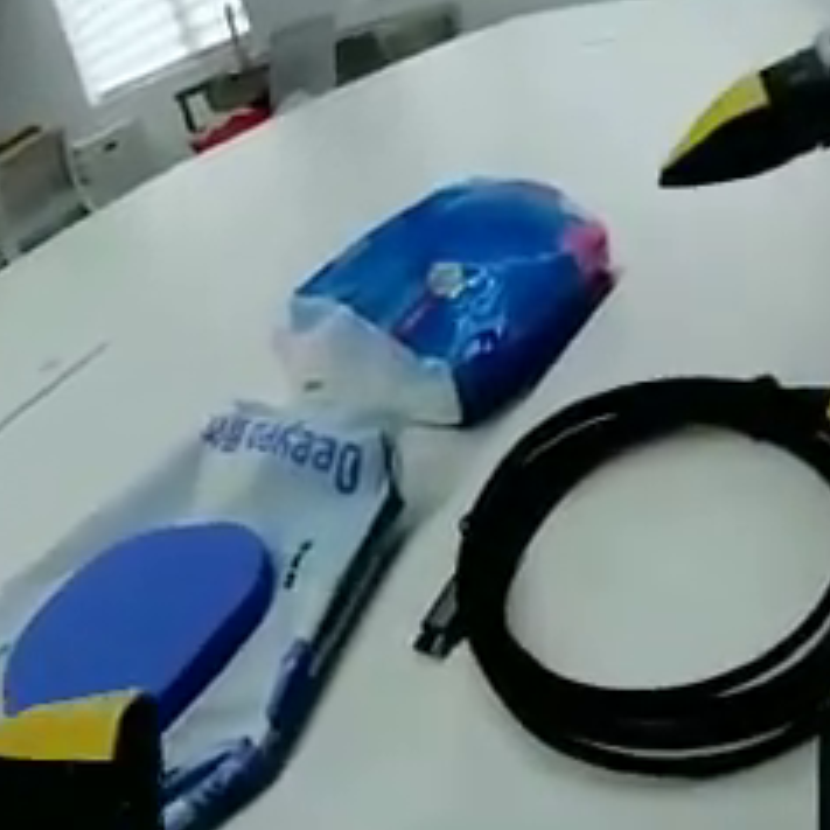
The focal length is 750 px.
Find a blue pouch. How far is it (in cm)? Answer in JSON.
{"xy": [457, 302], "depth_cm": 29.6}
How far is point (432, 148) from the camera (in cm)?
67.0
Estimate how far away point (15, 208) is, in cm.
254.9
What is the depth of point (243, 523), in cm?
23.8
